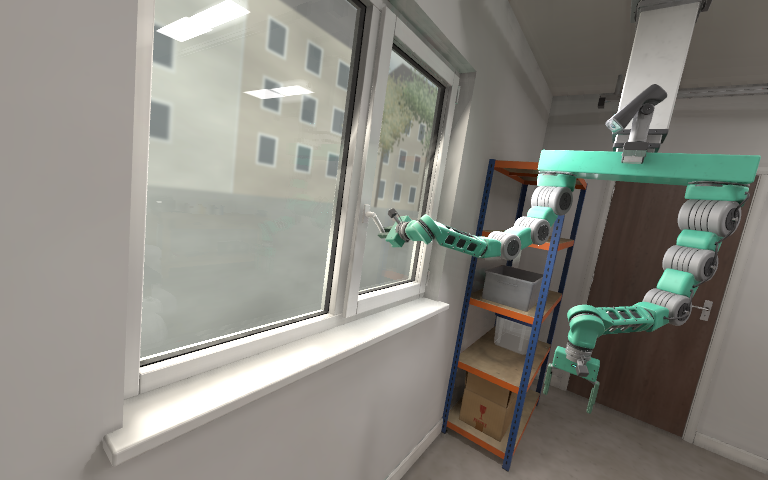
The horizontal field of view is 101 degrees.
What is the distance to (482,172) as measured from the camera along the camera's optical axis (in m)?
1.860

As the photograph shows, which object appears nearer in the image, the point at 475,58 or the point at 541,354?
the point at 475,58

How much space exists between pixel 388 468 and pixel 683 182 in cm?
176.4

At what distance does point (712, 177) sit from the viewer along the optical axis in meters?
0.981

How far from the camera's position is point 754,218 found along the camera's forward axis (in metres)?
2.171

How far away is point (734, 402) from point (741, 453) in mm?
348

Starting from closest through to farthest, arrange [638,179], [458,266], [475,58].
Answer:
1. [638,179]
2. [475,58]
3. [458,266]

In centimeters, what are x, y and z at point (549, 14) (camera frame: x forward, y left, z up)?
(174.5, -90.9, 123.8)

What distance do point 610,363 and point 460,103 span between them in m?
2.545

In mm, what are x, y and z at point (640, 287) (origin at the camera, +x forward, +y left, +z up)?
(2551, -2058, -381)

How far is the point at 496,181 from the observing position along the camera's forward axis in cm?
209.0

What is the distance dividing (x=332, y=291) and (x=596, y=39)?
2.159 meters

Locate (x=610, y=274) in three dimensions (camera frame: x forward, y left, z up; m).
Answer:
(2.664, -1.899, -0.289)

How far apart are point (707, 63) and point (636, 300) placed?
1.697m

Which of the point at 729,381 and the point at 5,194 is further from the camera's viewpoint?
the point at 729,381

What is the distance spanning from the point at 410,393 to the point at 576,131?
102.06 inches

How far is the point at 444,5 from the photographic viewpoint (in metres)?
1.214

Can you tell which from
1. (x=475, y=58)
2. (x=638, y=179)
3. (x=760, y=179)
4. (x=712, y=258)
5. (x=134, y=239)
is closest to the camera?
(x=134, y=239)

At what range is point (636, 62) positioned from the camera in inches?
43.05

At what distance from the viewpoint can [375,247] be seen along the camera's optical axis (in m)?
4.138

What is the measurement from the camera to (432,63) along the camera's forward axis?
1336mm

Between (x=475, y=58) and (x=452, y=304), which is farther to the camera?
(x=452, y=304)

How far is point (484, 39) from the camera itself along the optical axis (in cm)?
154.5
